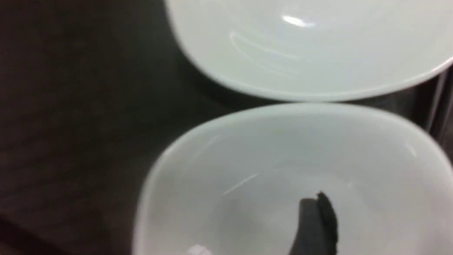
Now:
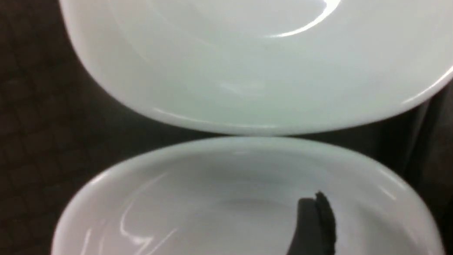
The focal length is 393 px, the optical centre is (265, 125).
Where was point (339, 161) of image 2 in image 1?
[373, 119]
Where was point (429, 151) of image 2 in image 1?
[445, 127]
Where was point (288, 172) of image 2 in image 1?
[330, 133]
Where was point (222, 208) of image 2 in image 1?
[273, 171]
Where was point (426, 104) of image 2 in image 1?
[441, 86]
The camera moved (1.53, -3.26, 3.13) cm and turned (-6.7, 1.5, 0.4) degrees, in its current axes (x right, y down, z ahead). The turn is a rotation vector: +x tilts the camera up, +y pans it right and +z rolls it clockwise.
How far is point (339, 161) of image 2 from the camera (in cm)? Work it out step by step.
Same point in image 1: (373, 119)
Lens distortion: small
Corrected for the turn = (373, 119) rotated by (6.7, -1.5, -0.4) degrees = (363, 72)
Parallax in y = 72 - 161 = -89 px
Pixels from centre = 72 - 125 = -53 px
Depth = (focal length · move down - pixels from centre · move ahead) / parallax = (393 · (-3.26) - (-53) · 3.13) / (-89) = (-1281.18 - (-165.89)) / (-89) = -1115.29 / (-89) = 12.5 cm
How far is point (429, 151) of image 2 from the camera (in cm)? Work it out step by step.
Same point in image 1: (445, 127)
Lens distortion: small
Corrected for the turn = (445, 127) rotated by (6.7, -1.5, -0.4) degrees = (434, 80)
Parallax in y = 80 - 151 = -71 px
Pixels from centre = 80 - 125 = -45 px
Depth = (focal length · move down - pixels from centre · move ahead) / parallax = (393 · (-3.26) - (-45) · 3.13) / (-71) = (-1281.18 - (-140.85)) / (-71) = -1140.33 / (-71) = 16.1 cm
